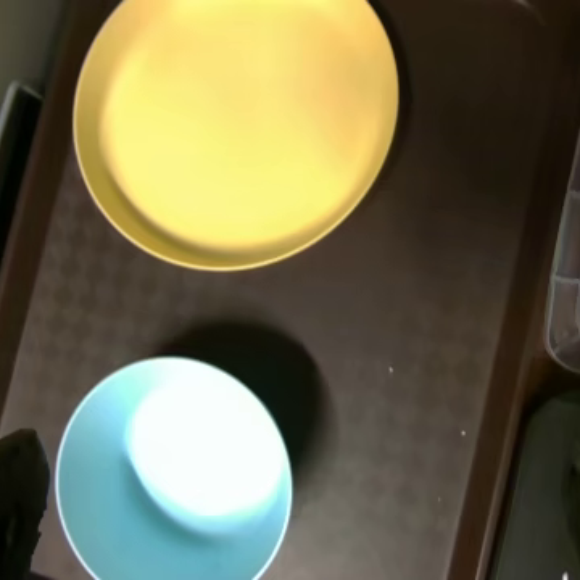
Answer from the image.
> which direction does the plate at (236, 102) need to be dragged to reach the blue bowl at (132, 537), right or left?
left
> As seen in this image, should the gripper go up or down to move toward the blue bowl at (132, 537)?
down
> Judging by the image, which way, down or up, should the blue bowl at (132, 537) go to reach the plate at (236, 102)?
up
